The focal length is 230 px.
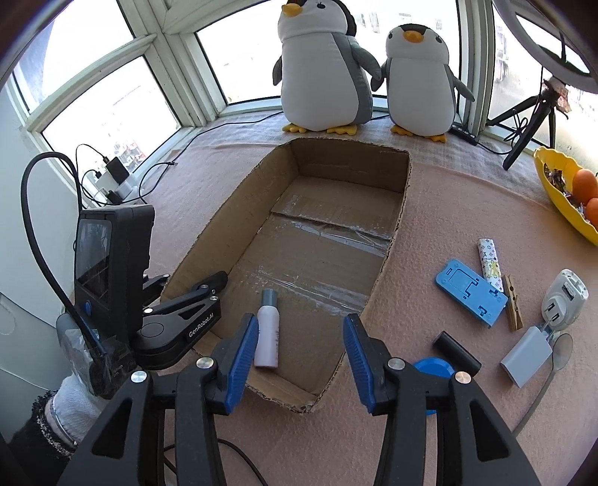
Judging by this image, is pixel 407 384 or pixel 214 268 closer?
pixel 407 384

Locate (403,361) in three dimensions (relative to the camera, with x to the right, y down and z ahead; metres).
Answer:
(0.039, 0.038, 0.076)

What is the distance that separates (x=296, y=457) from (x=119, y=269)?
196 mm

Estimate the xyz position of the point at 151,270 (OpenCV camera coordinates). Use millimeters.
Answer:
(-227, 16, 301)

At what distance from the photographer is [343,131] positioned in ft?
1.204

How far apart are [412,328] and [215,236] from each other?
21.4 cm

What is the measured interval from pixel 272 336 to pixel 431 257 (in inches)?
6.92

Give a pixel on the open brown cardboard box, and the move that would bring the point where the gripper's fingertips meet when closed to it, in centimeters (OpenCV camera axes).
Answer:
(336, 258), offset (3.6, -3.8, 10.6)

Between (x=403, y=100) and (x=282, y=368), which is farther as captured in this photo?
(x=403, y=100)

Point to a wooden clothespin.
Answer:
(512,302)

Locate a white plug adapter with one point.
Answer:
[564, 297]

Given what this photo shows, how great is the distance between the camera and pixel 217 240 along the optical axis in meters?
0.236

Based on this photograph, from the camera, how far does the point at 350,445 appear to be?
14.3 centimetres

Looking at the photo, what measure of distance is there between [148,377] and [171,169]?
0.549m

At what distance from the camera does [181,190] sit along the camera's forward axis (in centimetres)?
39.8

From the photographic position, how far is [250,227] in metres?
0.271

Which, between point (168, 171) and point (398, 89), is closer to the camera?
point (398, 89)

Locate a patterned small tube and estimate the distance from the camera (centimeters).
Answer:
(490, 261), 18.2 centimeters

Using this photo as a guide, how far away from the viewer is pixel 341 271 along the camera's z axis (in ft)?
0.741

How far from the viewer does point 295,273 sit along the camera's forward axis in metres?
0.237

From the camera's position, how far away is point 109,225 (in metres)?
0.096

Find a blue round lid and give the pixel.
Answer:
(433, 369)

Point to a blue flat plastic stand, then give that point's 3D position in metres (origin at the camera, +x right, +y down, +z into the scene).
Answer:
[471, 292], at (0.161, 0.030, 0.174)
